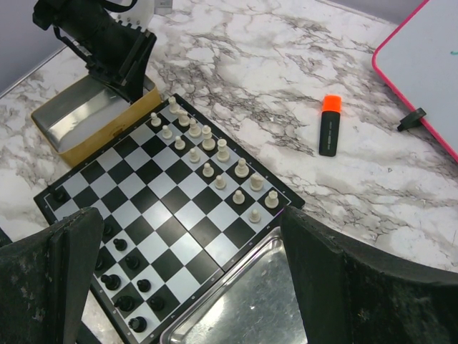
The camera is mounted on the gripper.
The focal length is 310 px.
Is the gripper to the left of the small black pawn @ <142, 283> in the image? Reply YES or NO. NO
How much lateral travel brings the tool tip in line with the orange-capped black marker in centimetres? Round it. right by 21cm
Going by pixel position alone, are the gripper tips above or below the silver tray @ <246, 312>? above
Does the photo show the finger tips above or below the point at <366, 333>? above
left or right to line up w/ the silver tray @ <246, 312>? right
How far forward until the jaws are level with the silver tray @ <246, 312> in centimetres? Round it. 3cm
